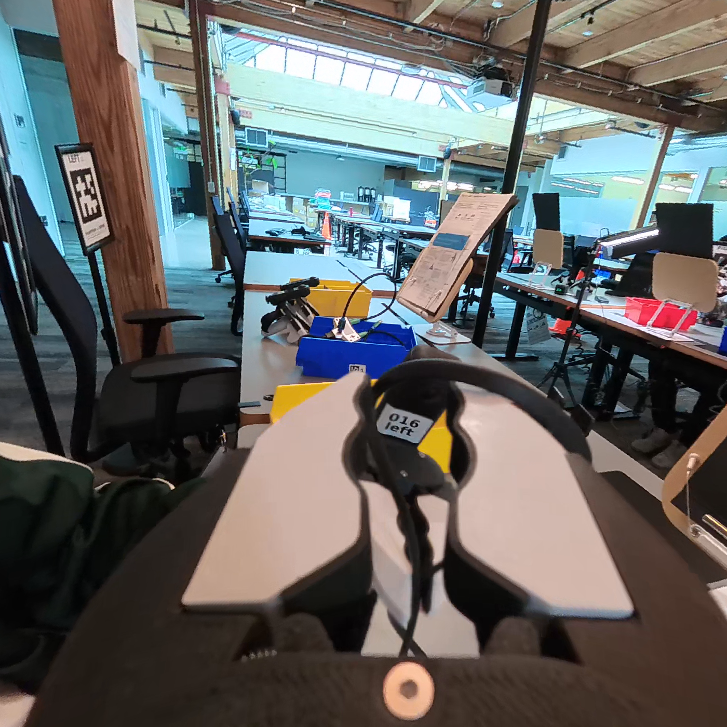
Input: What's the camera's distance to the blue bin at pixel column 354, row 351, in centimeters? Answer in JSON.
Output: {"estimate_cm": 102}
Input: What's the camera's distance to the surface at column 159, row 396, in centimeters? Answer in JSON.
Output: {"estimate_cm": 112}
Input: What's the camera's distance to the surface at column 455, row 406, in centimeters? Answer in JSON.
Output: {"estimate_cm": 12}
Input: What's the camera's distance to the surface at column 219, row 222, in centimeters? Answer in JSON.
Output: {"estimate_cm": 243}
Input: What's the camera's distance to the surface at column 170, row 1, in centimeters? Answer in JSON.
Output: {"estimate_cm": 525}
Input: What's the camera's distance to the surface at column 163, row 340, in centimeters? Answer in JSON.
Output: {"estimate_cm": 192}
